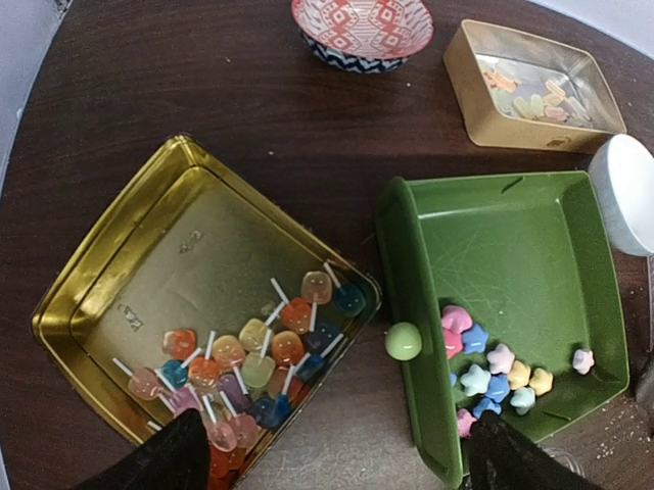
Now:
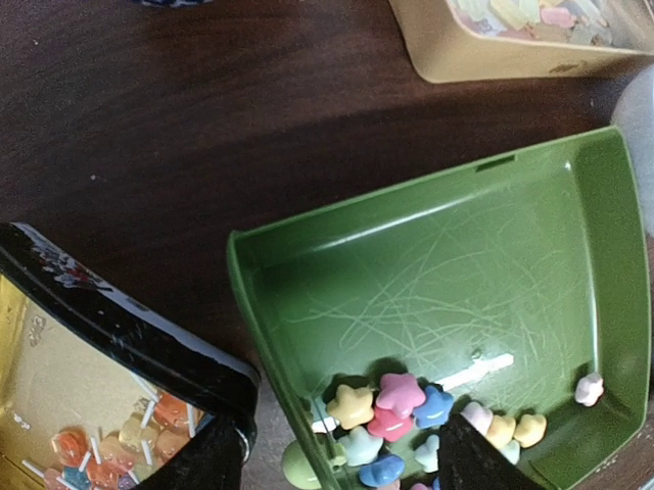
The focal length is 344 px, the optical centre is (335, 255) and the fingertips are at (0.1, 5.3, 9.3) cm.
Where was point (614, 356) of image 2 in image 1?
[600, 339]
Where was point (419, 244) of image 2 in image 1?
[467, 230]
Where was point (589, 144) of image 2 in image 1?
[570, 187]
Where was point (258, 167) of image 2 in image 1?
[379, 172]
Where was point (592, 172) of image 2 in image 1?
[572, 205]
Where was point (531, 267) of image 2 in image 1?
[535, 261]
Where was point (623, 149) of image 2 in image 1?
[591, 189]
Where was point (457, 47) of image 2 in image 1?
[493, 122]
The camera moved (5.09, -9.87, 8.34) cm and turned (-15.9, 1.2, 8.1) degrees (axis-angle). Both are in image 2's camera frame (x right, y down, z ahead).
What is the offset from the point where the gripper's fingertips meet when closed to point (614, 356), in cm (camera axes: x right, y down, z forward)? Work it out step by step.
Same point in image 1: (600, 339)
Lens distortion: too large to triangulate
Depth ≈ 17.1 cm
Right of the camera ≈ 18.6 cm
Down from the camera ≈ 6.8 cm
Offset = (right, down, depth) − fingertips = (18.6, 6.8, 17.1) − (0.1, 5.3, 9.3) = (18.5, 1.5, 7.8) cm
Would the fingertips close on that exact spot? no
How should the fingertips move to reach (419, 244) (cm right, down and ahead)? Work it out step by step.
Same point in image 1: (467, 230)
Lens distortion: small
With the camera's turn undone = (467, 230) rotated by (15.9, -1.2, -8.1) degrees = (455, 111)
Disparity in y = 111 − 244 = -133 px
Pixels from centre = 111 − 255 = -144 px
Depth = (focal length × move down − pixels from centre × move ahead) / disparity = (344 × (-9.87) − (-144) × 8.34) / (-133) = (-3395.28 − (-1200.96)) / (-133) = -2194.32 / (-133) = 16.5 cm
Right of the camera = (x − centre x) × depth / focal length = (419 − 335) × 16.5 / 344 = 4.0 cm
Down from the camera = (y − centre y) × depth / focal length = (244 − 255) × 16.5 / 344 = -0.5 cm
Offset = (right, down, depth) − fingertips = (4.0, -0.5, 16.5) − (0.1, 5.3, 9.3) = (3.9, -5.8, 7.2) cm
Would the fingertips close on that exact spot? no
